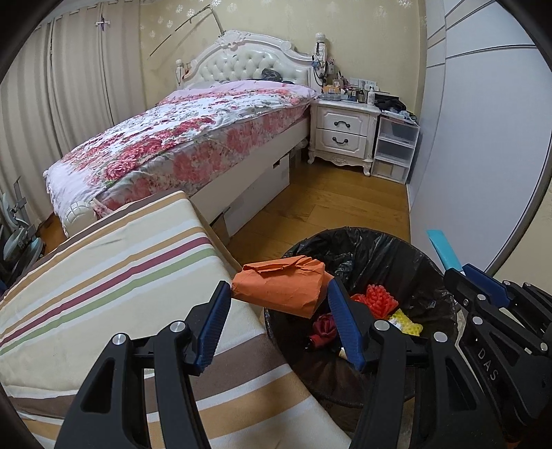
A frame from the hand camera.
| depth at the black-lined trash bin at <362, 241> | 32.7 centimetres |
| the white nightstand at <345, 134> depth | 144.6 centimetres |
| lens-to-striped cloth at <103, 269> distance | 19.3 centimetres |
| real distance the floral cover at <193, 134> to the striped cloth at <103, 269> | 59.3 centimetres |
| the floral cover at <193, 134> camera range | 63.7 centimetres |
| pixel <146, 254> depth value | 21.0 centimetres |
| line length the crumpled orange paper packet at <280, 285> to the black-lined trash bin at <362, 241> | 25.4 centimetres |
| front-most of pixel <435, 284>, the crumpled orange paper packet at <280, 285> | the crumpled orange paper packet at <280, 285> |
